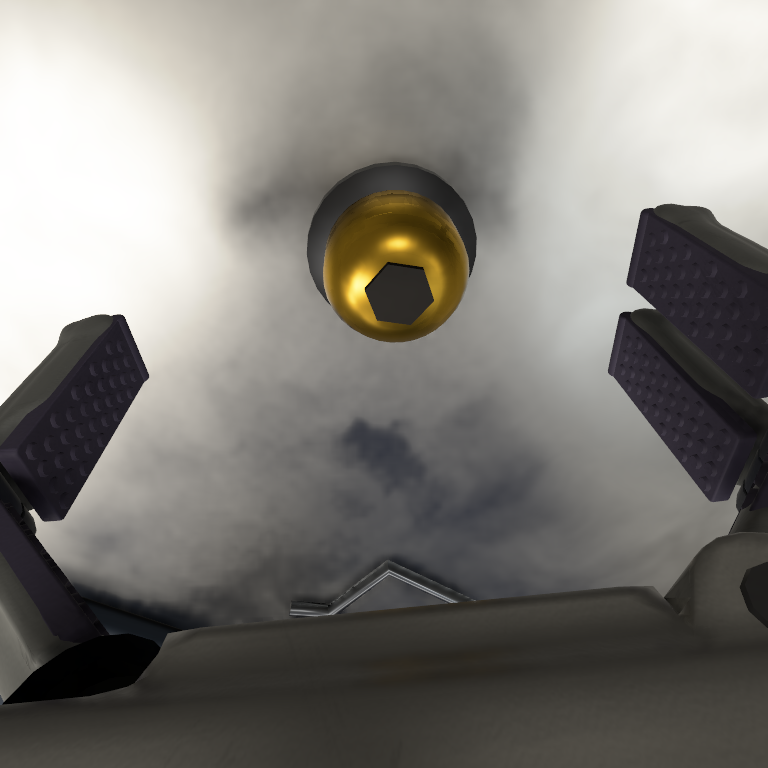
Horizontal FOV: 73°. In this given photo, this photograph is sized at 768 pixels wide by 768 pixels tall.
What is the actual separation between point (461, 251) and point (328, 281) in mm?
40

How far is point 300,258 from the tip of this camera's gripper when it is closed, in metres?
0.06

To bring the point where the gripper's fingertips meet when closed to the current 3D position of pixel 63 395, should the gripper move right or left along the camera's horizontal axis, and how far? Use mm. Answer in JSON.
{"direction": "left", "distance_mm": 60}

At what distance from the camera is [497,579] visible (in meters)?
0.29

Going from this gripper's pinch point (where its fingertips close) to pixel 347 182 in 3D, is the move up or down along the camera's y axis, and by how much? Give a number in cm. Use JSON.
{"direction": "up", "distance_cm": 4.5}

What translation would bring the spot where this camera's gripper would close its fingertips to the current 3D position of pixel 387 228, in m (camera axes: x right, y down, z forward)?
(0.002, -0.026, 0.011)

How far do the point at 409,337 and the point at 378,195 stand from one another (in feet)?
0.14

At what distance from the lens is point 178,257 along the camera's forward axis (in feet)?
0.56

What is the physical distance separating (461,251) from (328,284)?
4.0 cm

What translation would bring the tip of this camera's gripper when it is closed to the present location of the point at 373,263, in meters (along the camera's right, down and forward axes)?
(-0.002, -0.017, 0.014)

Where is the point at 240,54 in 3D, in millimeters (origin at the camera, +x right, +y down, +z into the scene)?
(-39, -89, 140)

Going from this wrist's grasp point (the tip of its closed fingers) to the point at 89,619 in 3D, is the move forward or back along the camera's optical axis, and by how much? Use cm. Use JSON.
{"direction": "back", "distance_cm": 6.8}

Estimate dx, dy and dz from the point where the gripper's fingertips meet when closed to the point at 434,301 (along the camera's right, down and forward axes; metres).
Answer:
(0.016, -0.008, 0.021)

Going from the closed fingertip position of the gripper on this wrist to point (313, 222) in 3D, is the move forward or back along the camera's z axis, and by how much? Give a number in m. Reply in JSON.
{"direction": "forward", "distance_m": 0.034}

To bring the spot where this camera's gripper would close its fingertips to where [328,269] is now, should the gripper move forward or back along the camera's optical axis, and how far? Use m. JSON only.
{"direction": "forward", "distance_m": 0.022}

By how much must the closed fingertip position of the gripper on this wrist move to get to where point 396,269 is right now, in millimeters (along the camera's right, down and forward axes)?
(5, -16, 13)

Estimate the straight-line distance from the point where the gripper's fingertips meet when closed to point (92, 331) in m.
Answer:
0.07

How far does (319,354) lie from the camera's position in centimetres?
19.7

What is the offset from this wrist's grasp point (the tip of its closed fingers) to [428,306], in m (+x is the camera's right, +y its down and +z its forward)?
(0.014, -0.007, 0.020)

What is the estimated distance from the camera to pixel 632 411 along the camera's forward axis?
0.732 feet
